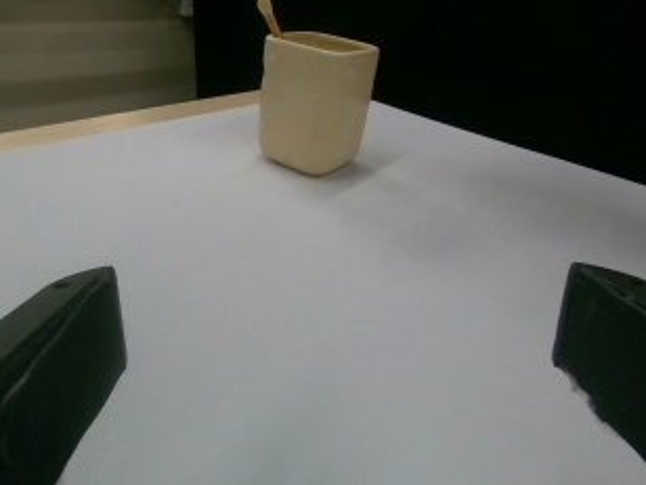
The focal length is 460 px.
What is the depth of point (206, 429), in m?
0.193
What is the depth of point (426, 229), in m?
0.364
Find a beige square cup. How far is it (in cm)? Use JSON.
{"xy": [319, 68], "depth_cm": 36.4}
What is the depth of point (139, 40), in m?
1.554
